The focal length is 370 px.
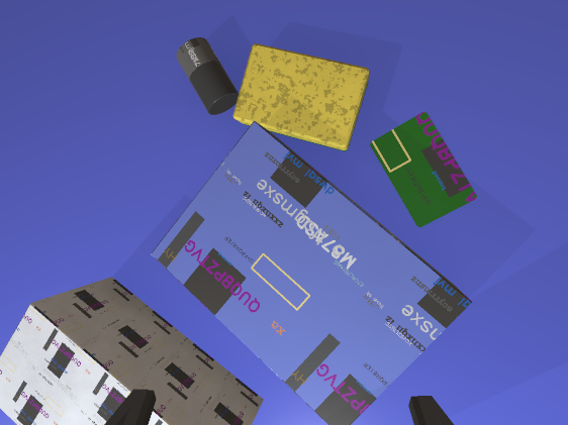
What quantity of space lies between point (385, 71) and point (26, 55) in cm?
38.0

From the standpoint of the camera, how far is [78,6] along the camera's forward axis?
38.4 centimetres

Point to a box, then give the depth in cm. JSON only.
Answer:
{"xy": [307, 278], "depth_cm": 28.9}

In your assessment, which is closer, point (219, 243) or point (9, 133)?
point (219, 243)

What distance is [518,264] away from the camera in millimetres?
311

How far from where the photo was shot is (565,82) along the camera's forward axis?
29.8 cm

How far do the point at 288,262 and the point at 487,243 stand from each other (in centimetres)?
16.9

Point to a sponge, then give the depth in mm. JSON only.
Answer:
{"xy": [301, 96], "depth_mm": 311}

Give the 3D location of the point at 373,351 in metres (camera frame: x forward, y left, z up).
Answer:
(0.282, -0.067, -0.104)

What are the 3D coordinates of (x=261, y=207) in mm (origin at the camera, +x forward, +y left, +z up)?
(294, 18, 4)

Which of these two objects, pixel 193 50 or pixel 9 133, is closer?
pixel 193 50

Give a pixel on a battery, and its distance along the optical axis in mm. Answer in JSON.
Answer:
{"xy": [207, 76], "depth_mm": 324}

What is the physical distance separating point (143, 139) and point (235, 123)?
10.0 centimetres

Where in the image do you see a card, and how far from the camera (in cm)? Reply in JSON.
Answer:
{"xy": [422, 170], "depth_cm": 32.1}

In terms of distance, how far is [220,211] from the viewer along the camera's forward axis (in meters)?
0.301

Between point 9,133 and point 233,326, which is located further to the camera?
point 9,133

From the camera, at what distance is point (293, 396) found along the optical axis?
35.4 cm

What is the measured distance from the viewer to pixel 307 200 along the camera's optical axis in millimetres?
287

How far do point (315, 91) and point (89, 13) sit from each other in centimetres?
26.3

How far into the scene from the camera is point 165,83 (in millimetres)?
367

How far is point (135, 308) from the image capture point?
1.198ft
